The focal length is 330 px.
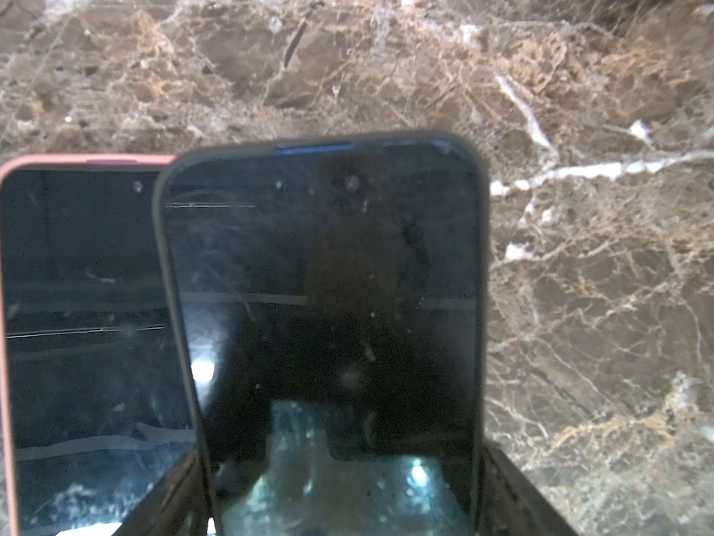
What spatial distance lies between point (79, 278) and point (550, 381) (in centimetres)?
17.7

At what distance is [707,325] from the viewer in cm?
14.8

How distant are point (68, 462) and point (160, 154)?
101 mm

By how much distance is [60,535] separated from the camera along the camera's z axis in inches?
4.09

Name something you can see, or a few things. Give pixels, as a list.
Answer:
- black-cased phone (332, 287)

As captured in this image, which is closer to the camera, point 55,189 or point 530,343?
point 55,189

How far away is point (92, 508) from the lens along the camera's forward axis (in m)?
0.105

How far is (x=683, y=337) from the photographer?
0.481 ft

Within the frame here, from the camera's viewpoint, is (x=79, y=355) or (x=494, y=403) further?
(x=494, y=403)

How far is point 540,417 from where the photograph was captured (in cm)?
13.8

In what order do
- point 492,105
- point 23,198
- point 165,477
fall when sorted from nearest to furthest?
point 165,477 < point 23,198 < point 492,105

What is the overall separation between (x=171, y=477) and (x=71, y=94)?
0.120 meters

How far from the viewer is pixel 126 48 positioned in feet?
0.368

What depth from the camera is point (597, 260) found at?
0.459ft

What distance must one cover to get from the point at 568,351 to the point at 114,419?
17.2 centimetres

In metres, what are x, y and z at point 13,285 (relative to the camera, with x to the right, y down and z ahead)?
(-0.108, 0.005, 0.099)

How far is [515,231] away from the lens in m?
0.134

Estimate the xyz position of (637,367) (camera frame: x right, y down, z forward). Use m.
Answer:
(0.119, 0.040, 0.144)
